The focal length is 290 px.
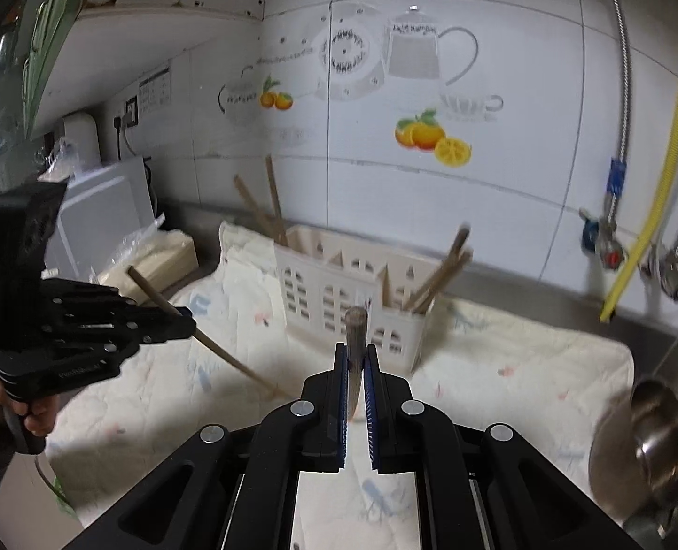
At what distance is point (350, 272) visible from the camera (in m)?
0.289

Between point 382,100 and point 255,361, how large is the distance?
38.1 centimetres

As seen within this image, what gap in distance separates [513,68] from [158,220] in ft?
1.986

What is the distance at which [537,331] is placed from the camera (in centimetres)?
32.7

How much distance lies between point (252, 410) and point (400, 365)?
184 mm

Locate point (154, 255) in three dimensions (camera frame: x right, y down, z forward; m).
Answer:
(-0.375, -0.040, 0.502)

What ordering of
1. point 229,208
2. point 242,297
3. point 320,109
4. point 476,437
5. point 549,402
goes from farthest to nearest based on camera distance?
point 229,208 → point 242,297 → point 320,109 → point 549,402 → point 476,437

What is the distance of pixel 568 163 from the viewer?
0.244 m

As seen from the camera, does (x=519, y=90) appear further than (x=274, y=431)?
Yes

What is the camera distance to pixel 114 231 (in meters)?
0.471

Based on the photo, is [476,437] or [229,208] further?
[229,208]

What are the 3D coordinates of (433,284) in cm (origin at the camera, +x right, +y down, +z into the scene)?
(7.5, 0.8, 22.2)

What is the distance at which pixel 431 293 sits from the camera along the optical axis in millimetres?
235

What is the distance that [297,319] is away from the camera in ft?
1.262

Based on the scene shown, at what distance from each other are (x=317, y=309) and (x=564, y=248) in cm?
33.3

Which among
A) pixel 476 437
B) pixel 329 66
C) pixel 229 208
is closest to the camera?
pixel 476 437

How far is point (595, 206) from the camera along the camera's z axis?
246 mm

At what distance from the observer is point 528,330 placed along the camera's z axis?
1.092 ft

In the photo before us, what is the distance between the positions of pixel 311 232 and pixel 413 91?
0.742 ft

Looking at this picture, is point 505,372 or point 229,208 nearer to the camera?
point 505,372

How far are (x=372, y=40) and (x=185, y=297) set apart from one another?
0.487m

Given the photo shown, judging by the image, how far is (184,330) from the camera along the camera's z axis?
0.180m

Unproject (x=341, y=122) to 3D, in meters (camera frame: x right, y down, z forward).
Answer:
(0.001, -0.212, 0.361)
